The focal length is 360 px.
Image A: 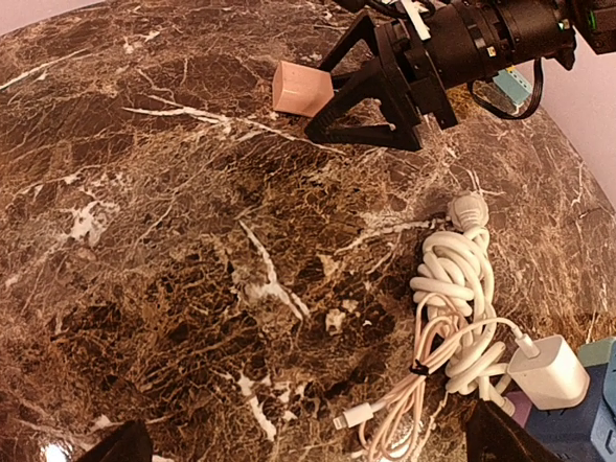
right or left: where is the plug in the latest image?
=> Right.
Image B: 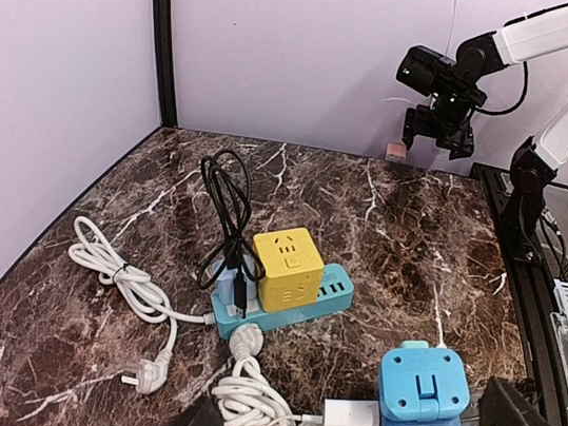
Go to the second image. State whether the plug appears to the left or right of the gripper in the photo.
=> Left.
